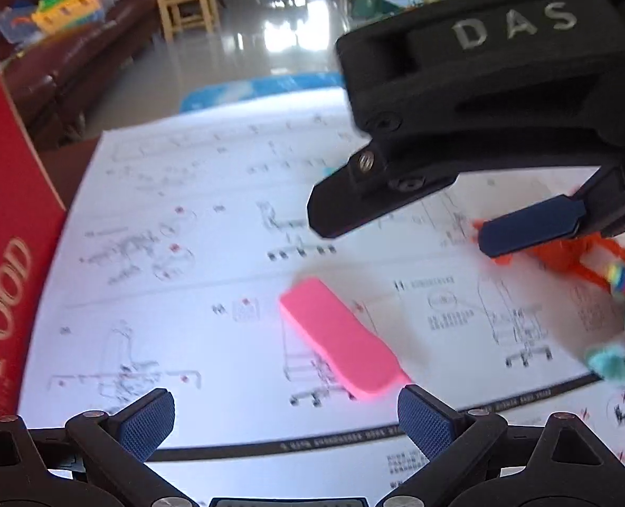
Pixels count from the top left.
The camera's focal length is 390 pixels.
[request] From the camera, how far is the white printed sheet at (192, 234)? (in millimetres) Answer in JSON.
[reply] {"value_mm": 330}
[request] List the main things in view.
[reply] Pink object, printed sheet, orange item, red lettered item, stool, sofa, black gripper
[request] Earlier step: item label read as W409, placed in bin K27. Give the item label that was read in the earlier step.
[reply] W409
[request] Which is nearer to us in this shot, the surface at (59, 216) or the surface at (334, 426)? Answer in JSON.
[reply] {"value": "surface at (334, 426)"}
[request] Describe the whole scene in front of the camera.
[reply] Black gripper parts with dark blue pads frame a white sheet printed with line-drawn assembly diagrams of what look like office chairs. A flat pink object lies on the sheet, with an orange item and a pale teal item near the right edge and part of a red item with lettering at the left. Behind it are a shiny floor, a dark reddish-brown sofa and a small wooden stool.
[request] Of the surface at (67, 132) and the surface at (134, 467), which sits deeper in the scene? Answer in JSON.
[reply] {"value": "surface at (67, 132)"}
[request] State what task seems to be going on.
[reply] The gripper seems to be positioned to pick up the pink object from the printed sheet.
